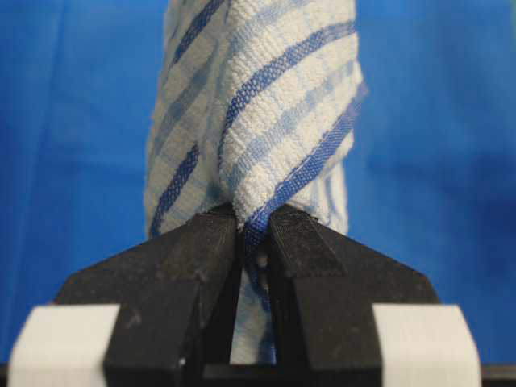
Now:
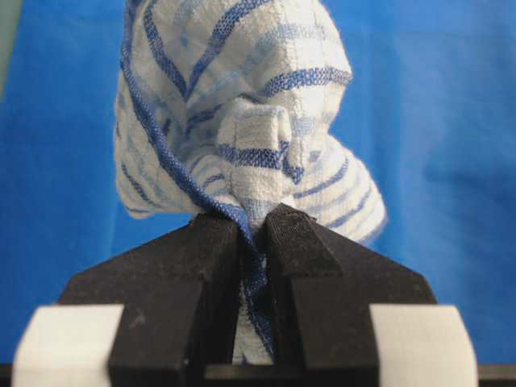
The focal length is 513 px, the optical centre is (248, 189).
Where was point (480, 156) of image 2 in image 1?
[424, 150]
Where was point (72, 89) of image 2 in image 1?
out of view
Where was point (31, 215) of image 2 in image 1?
out of view
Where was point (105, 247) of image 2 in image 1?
[18, 253]
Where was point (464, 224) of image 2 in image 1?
[411, 218]
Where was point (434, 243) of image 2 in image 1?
[382, 238]
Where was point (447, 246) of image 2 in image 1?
[395, 241]
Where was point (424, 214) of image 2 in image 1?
[369, 209]
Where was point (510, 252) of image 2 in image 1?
[460, 246]
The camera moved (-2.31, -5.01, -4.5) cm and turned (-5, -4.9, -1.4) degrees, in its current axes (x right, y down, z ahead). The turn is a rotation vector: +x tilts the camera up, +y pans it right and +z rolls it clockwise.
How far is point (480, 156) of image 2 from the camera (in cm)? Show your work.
In image 1: (424, 150)
Lens distortion: small
Corrected for the turn = (424, 150) rotated by (5, 4.9, 1.4) degrees = (478, 107)
Parallax in y = 107 - 156 = -49 px
Pixels from centre = 107 - 189 = -82 px
Depth = (focal length * move down - pixels from centre * move ahead) / parallax = (513 * (-5.01) - (-82) * (-4.5)) / (-49) = (-2570.13 - 369) / (-49) = -2939.13 / (-49) = 60.0 cm
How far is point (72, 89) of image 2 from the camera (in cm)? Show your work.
In image 1: out of view, so can't triangulate
Estimated depth: about 63.6 cm
